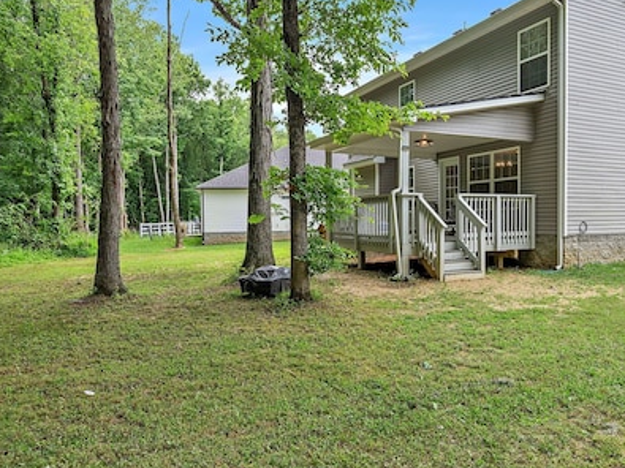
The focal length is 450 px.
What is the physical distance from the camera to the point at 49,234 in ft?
54.1

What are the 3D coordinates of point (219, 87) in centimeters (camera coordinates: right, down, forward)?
(-719, -1141, 3572)

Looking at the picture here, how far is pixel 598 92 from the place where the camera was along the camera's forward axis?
31.1 ft

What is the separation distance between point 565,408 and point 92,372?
157 inches

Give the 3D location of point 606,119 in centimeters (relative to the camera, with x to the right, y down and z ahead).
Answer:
(653, -254, 958)

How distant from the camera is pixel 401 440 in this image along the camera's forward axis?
285 cm

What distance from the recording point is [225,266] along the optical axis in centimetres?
1145

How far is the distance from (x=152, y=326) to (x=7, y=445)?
278 cm

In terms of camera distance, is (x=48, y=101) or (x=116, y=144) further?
(x=48, y=101)

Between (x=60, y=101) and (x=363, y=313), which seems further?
(x=60, y=101)

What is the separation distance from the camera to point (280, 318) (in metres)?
6.00

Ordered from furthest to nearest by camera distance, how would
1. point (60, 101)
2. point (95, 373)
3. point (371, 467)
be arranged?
point (60, 101), point (95, 373), point (371, 467)

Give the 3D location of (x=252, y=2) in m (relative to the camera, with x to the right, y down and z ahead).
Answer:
(-1.10, -4.34, 8.52)

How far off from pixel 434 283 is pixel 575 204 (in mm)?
3844

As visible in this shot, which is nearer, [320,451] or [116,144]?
[320,451]

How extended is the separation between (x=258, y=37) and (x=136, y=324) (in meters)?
3.96

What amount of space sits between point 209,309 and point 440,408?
13.7 feet

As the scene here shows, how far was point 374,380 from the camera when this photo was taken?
3.87m

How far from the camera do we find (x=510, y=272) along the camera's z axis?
361 inches

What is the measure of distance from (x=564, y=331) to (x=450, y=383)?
86.1 inches

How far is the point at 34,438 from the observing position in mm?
3080

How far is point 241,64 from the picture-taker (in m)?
6.19

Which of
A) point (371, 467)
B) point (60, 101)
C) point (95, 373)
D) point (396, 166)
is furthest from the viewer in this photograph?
point (60, 101)
